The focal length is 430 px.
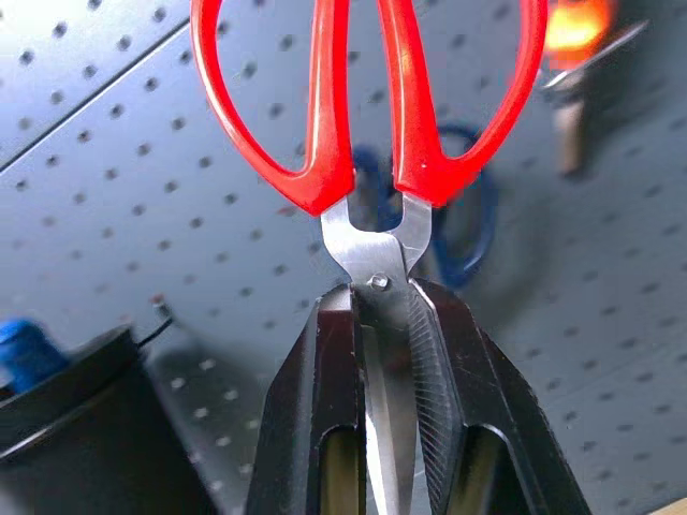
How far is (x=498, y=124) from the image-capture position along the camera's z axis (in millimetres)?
104

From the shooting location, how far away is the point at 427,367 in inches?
3.00

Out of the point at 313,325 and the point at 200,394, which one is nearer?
the point at 313,325

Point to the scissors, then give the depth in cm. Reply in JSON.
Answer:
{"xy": [412, 102], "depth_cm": 9.4}

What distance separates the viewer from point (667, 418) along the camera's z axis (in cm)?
26.5

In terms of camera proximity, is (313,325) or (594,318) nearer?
(313,325)

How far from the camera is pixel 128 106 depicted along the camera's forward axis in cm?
23.6

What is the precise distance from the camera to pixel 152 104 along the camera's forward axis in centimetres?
23.5

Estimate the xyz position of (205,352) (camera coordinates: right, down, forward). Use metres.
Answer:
(-0.086, 0.060, 0.271)

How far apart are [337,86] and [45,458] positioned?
207mm

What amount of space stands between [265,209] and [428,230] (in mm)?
157

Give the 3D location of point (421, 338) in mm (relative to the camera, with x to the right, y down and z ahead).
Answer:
(16, 16, 84)

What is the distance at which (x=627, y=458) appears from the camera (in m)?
0.274

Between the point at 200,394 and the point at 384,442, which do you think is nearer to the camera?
the point at 384,442

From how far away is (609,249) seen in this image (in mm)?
236

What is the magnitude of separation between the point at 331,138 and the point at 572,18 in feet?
0.506

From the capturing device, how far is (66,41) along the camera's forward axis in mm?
229

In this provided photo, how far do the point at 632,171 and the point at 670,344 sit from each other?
0.371 ft
